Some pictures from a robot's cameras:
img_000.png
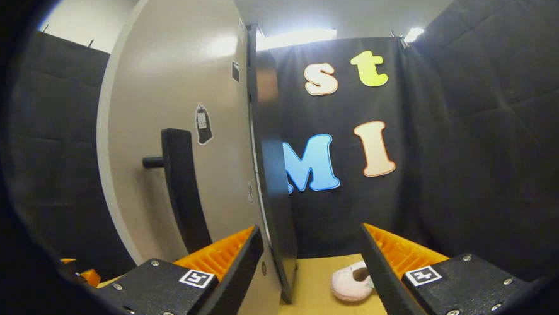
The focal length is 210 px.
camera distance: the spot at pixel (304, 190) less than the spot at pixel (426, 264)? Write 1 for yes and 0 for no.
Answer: 0
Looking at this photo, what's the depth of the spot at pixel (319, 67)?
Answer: 0.978 metres, roughly.
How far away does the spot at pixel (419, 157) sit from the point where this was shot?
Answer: I'd say 0.755 metres.
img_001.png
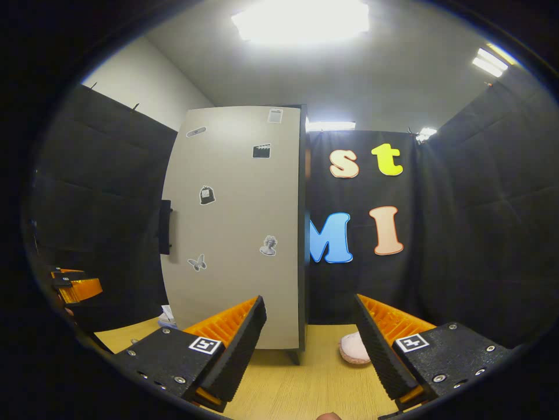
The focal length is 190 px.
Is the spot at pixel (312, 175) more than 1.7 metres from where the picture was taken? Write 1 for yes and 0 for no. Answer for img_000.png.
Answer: 0
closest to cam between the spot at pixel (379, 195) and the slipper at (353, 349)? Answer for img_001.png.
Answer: The closer one is the slipper at (353, 349).
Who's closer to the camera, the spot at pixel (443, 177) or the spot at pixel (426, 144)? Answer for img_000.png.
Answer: The spot at pixel (443, 177) sits closer.
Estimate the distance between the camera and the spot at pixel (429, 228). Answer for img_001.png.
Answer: The spot at pixel (429, 228) sits about 0.694 metres away.
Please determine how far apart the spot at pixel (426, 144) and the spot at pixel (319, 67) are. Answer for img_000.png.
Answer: Approximately 0.722 metres.
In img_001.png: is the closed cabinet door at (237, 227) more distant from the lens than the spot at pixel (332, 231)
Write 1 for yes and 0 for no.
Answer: 0
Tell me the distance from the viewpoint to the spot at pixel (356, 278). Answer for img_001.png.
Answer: About 0.813 metres from the camera.
